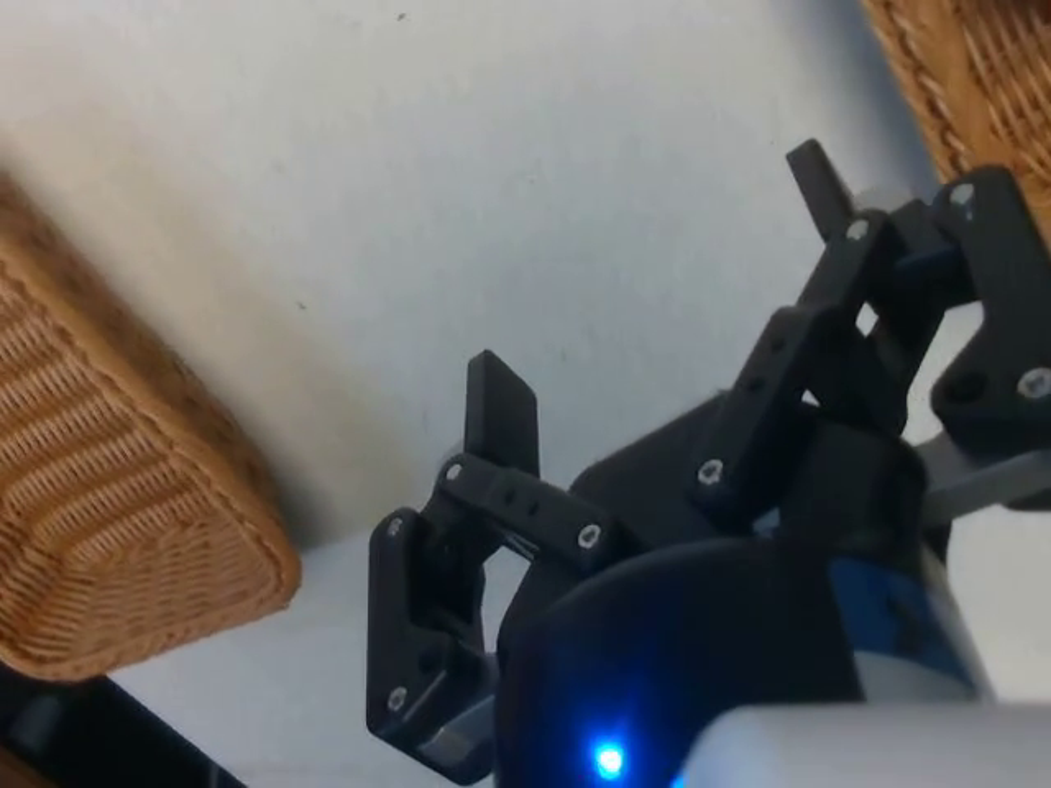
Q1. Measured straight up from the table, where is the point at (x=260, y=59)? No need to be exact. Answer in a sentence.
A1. Relative to the table, the height of the point at (x=260, y=59) is 0 millimetres.

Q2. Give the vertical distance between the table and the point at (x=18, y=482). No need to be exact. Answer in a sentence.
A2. Measured up from the table, the point at (x=18, y=482) is at 15 millimetres.

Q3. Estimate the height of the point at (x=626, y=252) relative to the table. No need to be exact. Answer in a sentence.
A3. The point at (x=626, y=252) is 0 millimetres above the table.

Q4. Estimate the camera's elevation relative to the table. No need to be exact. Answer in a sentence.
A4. The lens's height over the table is 395 millimetres.

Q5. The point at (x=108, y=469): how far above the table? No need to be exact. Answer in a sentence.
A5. Relative to the table, the height of the point at (x=108, y=469) is 16 millimetres.

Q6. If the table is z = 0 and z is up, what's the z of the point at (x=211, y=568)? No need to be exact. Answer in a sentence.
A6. Measured up from the table, the point at (x=211, y=568) is at 37 millimetres.

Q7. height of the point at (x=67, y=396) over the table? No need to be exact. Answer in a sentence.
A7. Relative to the table, the height of the point at (x=67, y=396) is 29 millimetres.

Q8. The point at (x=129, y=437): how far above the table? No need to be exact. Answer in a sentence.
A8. The point at (x=129, y=437) is 20 millimetres above the table.

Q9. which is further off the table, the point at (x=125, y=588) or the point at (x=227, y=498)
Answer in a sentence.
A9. Of the point at (x=125, y=588) and the point at (x=227, y=498), the point at (x=227, y=498) is higher.

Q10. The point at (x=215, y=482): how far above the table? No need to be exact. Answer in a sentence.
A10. Measured up from the table, the point at (x=215, y=482) is at 65 millimetres.

